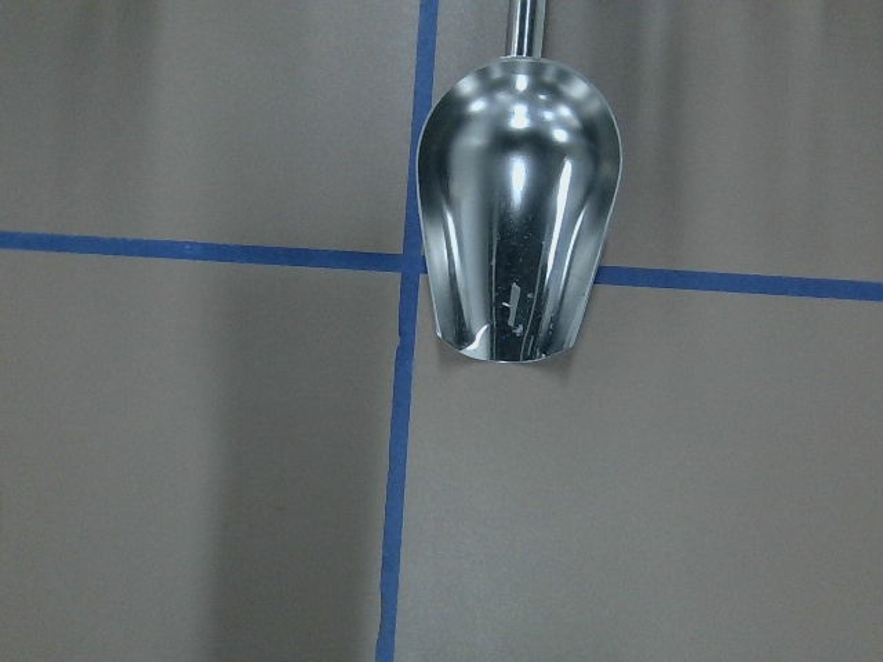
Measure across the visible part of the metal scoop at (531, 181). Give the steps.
True span ≈ 9.7 cm
Edges: (416, 173), (617, 188)
Apparent span = √((617 − 416)² + (188 − 173)²) = 202 px
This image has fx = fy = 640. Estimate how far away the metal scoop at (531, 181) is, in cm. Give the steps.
Depth = focal length × true span ÷ apparent span = 640 × 9.7 ÷ 202 = 30.7 cm
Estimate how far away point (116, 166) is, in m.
0.353
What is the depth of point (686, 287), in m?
0.338
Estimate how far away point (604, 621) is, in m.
0.341
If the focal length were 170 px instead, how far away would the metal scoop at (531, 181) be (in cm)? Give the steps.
Depth = focal length × true span ÷ apparent span = 170 × 9.7 ÷ 202 = 8.2 cm
